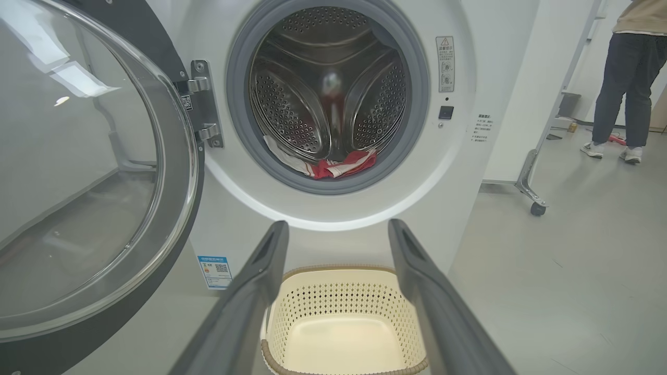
Along the camera's viewing axis, point [534, 235] is 0.877 metres out.
The Euclidean distance from point [231, 122] to point [273, 144] measures 0.094 metres.
In this image, the depth of point [231, 122] is roughly 0.419 metres.
As the crow flies, point [425, 136] to point [534, 235] is 0.761 metres.
Looking through the camera, point [425, 136] is about 0.427 metres away.
